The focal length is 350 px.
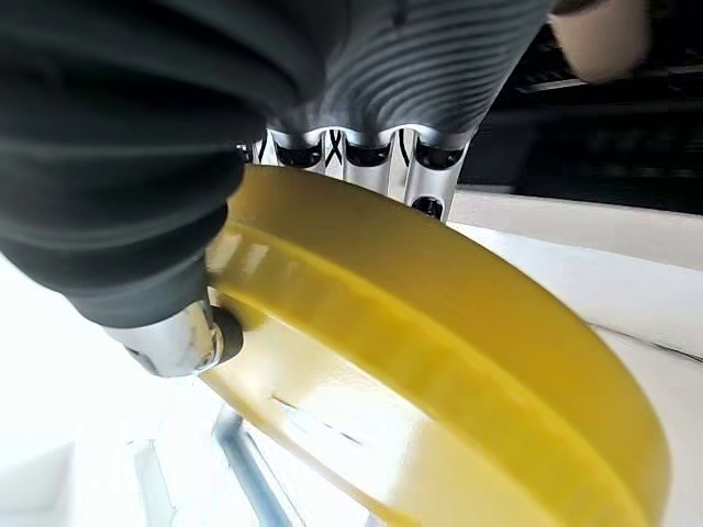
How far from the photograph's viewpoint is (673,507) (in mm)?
613

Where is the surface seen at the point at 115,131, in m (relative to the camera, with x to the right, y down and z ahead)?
(-0.026, -0.018, 0.042)

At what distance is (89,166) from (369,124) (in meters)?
0.067

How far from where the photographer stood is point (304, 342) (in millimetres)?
113

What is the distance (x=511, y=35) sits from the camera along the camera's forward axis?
2.49 inches

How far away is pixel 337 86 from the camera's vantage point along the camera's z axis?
2.91 inches

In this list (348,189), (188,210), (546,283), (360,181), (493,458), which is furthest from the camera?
(546,283)

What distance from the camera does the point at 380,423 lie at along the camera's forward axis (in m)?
0.145

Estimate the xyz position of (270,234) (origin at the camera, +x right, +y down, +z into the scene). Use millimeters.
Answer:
(-17, -13, 93)

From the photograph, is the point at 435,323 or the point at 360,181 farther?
the point at 360,181

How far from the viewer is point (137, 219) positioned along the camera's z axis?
49 mm

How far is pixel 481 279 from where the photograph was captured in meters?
0.089

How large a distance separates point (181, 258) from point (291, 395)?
0.448ft

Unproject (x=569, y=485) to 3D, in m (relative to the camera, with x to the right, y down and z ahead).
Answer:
(0.053, 0.046, 0.079)

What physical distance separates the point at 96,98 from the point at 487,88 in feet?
0.246

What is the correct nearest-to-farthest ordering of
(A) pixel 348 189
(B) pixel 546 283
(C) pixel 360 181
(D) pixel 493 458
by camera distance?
1. (D) pixel 493 458
2. (A) pixel 348 189
3. (C) pixel 360 181
4. (B) pixel 546 283

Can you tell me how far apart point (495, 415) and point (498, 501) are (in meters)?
0.031

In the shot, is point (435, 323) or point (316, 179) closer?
point (435, 323)

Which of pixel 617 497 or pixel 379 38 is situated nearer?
pixel 379 38

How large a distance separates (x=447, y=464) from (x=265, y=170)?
0.387 feet

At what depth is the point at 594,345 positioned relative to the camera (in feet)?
0.303

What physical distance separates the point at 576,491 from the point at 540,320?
3.9 centimetres

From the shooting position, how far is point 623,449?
8.5cm
